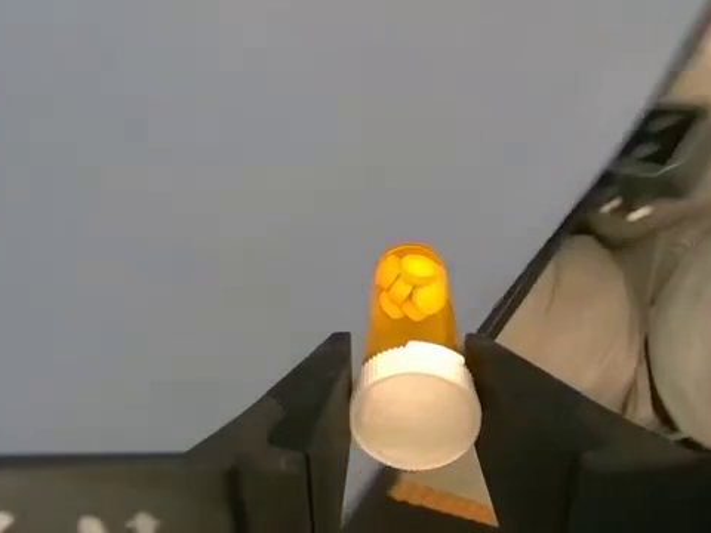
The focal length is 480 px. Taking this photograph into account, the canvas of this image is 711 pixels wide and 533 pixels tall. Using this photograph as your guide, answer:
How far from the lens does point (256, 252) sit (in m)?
0.238

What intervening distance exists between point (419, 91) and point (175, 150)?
0.120 meters

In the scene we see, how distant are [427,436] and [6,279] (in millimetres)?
199

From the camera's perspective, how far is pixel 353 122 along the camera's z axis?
0.763 feet

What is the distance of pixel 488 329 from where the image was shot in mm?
300

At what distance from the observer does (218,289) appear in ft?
0.778

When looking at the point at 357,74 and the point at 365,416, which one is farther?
the point at 357,74

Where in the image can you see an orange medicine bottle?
[409,290]

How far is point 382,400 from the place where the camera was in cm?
9.4

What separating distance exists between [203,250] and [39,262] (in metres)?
0.068

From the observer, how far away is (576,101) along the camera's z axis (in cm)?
27.1

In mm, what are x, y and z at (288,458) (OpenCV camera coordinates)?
(-8, 23, 56)

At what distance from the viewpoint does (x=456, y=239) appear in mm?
273

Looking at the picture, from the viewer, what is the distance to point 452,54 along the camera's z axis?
0.238 meters

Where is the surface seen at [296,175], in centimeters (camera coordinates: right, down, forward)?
(-2.8, -4.4, 23.2)

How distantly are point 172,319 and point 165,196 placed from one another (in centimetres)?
6.0

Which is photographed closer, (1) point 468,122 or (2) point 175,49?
(2) point 175,49

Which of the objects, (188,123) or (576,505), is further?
(188,123)
